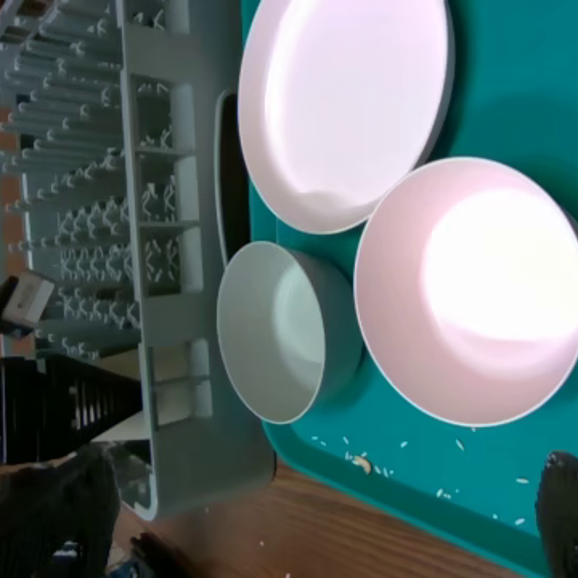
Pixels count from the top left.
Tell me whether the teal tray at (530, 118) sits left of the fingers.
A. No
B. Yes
A
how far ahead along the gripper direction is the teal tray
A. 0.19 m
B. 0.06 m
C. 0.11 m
A
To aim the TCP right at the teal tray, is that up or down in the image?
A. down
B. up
B
